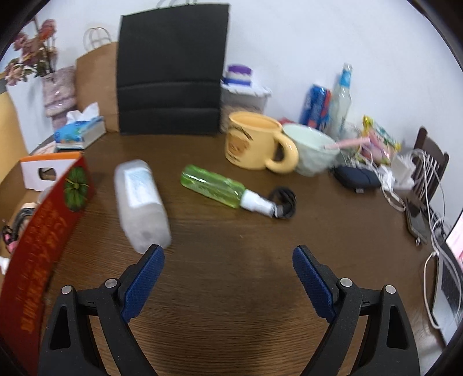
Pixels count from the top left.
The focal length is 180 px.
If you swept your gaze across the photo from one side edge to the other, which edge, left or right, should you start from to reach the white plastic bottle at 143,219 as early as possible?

Left.

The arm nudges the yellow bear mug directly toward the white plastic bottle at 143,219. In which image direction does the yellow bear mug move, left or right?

Left.

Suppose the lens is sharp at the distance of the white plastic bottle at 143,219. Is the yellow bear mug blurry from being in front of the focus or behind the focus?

Behind the focus.

